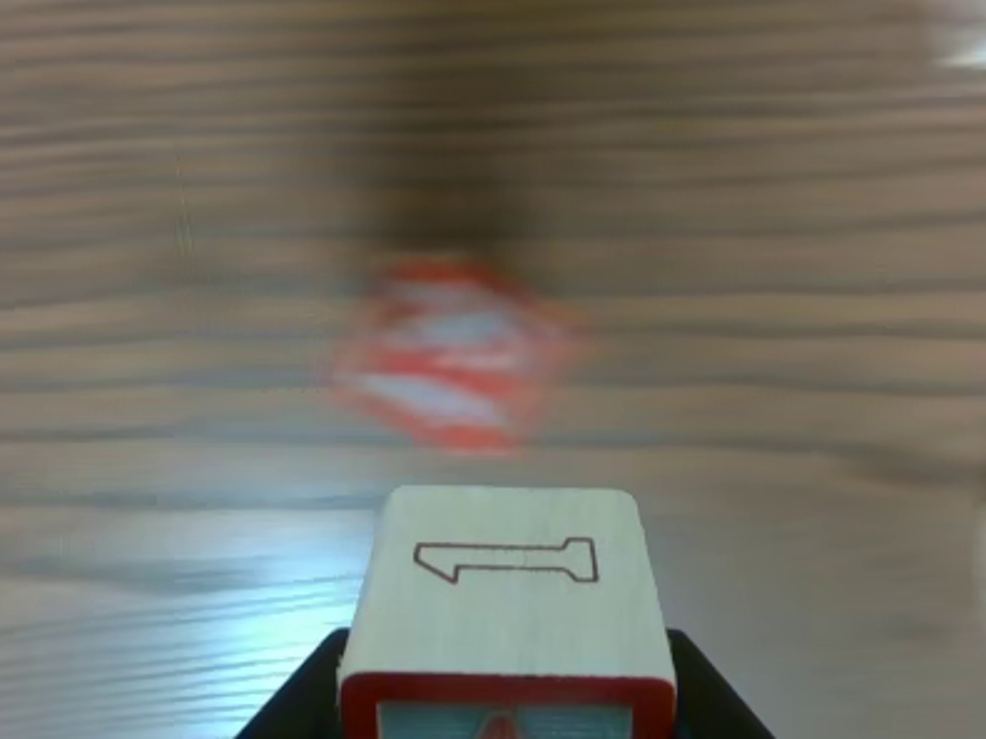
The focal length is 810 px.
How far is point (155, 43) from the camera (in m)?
0.170
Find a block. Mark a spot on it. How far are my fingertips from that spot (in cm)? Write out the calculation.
Where the fingertips would meet: pixel (491, 673), depth ≈ 9.5 cm
Block: pixel (506, 673), depth ≈ 6.7 cm
Ahead = object depth − fingertip depth = 6.7 − 9.5 = -2.8 cm
Right of the fingertips ≈ 0.2 cm
Down from the fingertips ≈ -1.0 cm
Straight-line distance = √(ahead² + right² + down²) = √((-2.8)² + 0.2² + (-1.0)²) = 3.0 cm
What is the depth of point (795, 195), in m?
0.183
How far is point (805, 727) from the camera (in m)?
0.201
